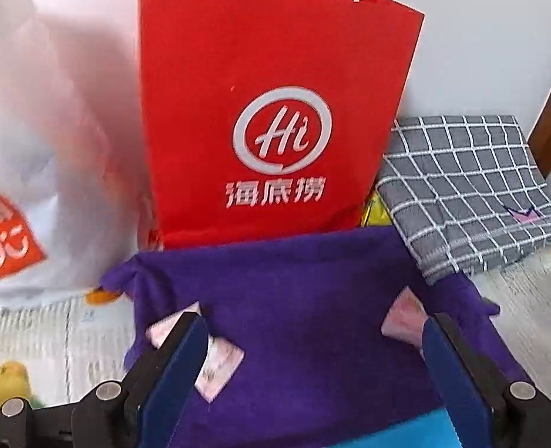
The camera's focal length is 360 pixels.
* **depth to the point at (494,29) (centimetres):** 40.0
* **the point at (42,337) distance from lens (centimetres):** 29.2
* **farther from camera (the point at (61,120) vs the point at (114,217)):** point at (114,217)
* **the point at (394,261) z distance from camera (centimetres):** 39.6
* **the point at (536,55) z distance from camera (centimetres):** 44.8
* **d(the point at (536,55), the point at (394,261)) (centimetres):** 45.3
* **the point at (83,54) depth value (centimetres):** 29.8
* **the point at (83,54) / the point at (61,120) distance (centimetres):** 11.8
